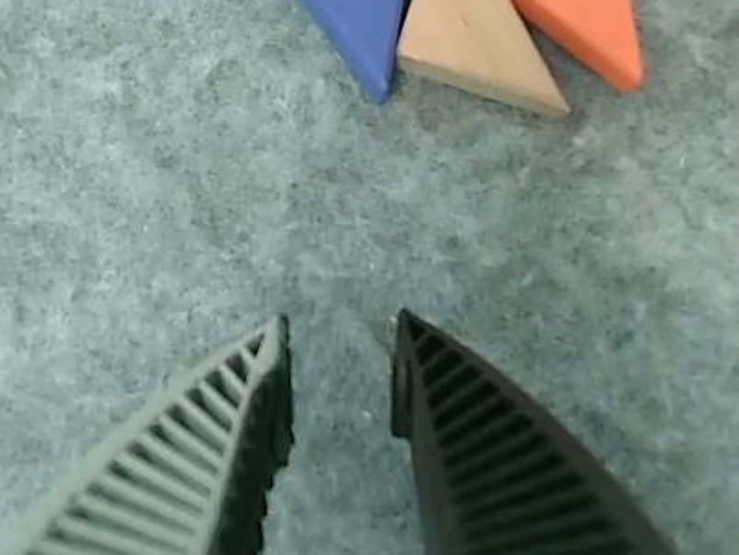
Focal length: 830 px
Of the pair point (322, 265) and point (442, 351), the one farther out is point (322, 265).
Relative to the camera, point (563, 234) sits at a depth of 15.5 centimeters.
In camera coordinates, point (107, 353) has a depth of 15.0 centimeters.
